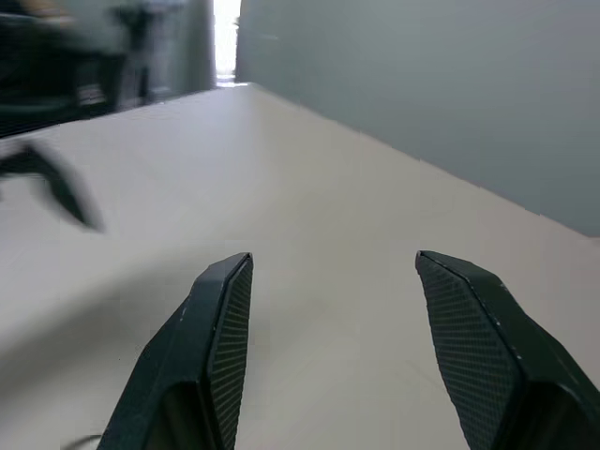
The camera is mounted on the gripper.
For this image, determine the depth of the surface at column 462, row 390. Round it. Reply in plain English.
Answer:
Its depth is about 8 centimetres.
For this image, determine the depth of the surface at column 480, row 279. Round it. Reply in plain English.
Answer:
Its depth is about 8 centimetres.
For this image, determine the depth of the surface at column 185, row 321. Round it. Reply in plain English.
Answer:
Its depth is about 7 centimetres.
